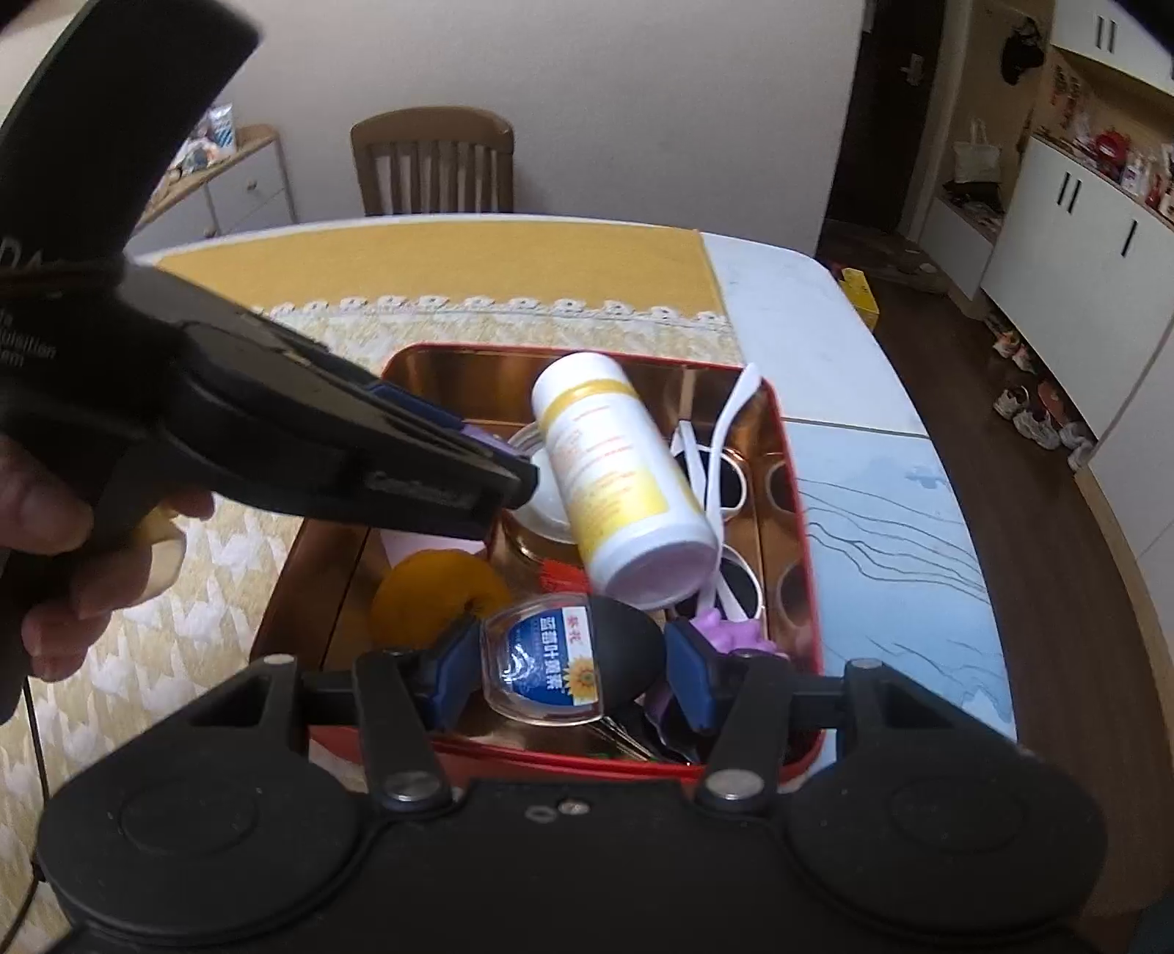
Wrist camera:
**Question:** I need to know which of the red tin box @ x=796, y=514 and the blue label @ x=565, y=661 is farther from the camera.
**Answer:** red tin box

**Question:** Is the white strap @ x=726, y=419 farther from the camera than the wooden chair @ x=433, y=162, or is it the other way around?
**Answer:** wooden chair

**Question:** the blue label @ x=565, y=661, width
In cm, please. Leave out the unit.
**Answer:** 2.1

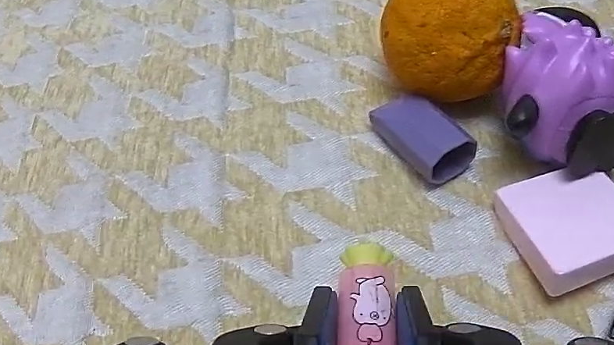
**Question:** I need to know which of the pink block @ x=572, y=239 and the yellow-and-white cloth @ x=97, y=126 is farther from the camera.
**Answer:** yellow-and-white cloth

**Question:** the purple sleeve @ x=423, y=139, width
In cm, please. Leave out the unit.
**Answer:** 2.3

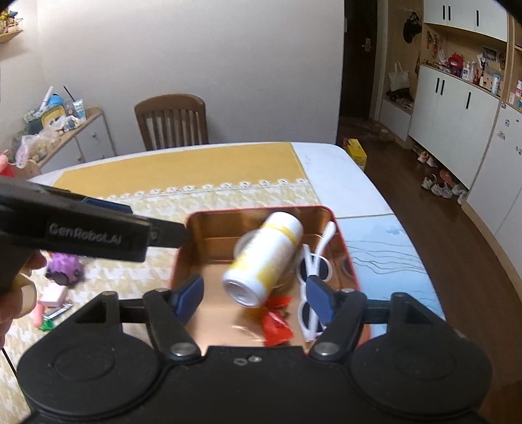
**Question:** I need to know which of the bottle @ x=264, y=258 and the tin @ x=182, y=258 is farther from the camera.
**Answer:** tin

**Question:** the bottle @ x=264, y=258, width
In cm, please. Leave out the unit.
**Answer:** 4.4

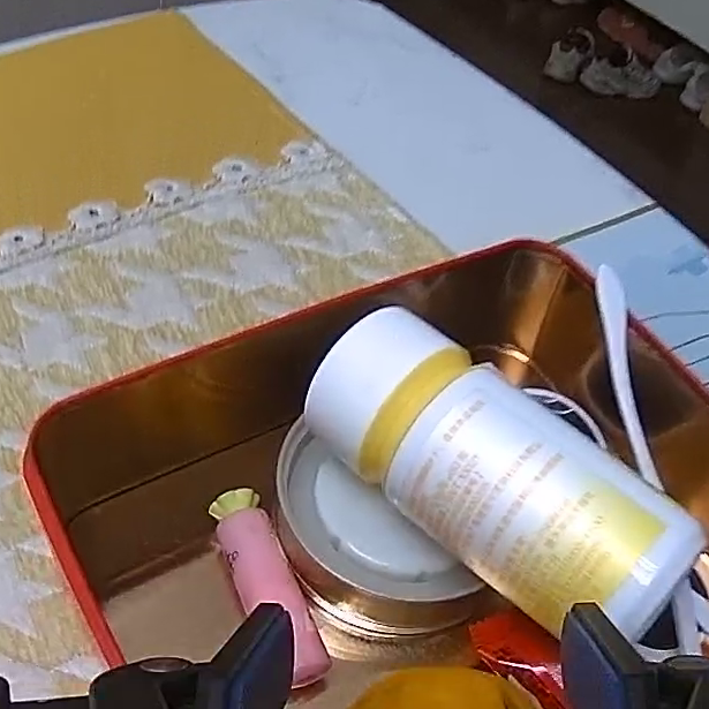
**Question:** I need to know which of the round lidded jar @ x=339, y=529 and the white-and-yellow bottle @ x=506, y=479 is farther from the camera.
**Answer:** round lidded jar

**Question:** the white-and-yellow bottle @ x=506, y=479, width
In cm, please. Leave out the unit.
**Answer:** 4.4

